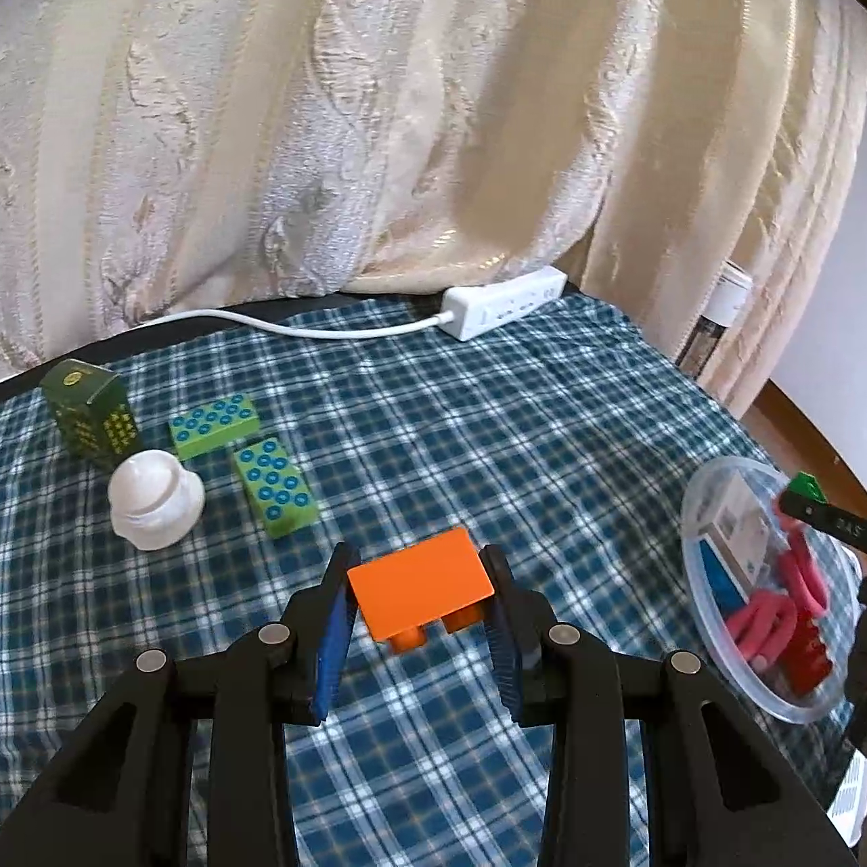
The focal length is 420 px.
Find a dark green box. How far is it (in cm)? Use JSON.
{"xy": [89, 413], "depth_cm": 18.7}
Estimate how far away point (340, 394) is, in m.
0.307
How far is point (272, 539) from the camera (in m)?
0.219
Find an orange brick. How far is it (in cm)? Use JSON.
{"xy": [417, 589], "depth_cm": 9.5}
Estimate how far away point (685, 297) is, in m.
0.482
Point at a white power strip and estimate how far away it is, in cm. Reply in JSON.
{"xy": [502, 309], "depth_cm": 39.2}
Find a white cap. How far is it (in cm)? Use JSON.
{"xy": [154, 501], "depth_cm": 19.7}
